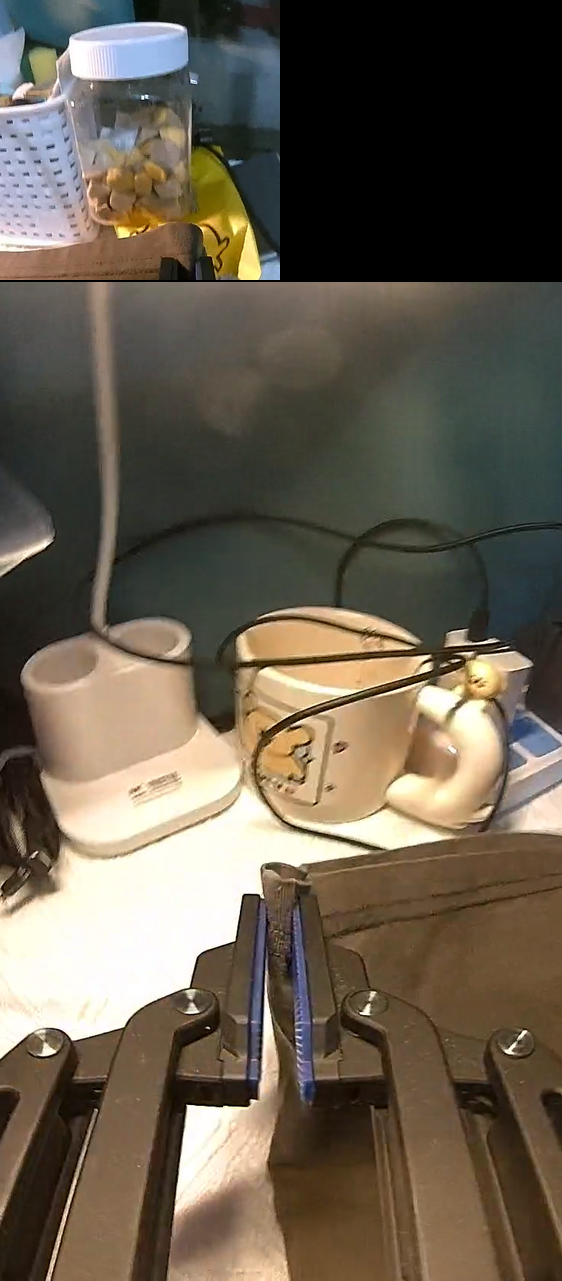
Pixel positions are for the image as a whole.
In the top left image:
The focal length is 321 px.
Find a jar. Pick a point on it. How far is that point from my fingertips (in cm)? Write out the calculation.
Where the fingertips would meet: at (188, 272), depth ≈ 12.9 cm
Jar: at (134, 123), depth ≈ 16.5 cm
Forward = object depth - fingertip depth = 16.5 - 12.9 = 3.6 cm
Right of the fingertips ≈ -2.8 cm
Down from the fingertips ≈ -6.8 cm
Distance = √(forward² + right² + down²) = √(3.6² + (-2.8)² + (-6.8)²) = 8.2 cm
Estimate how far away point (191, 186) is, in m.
0.19
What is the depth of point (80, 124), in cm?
16.5
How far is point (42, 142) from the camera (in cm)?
16.7
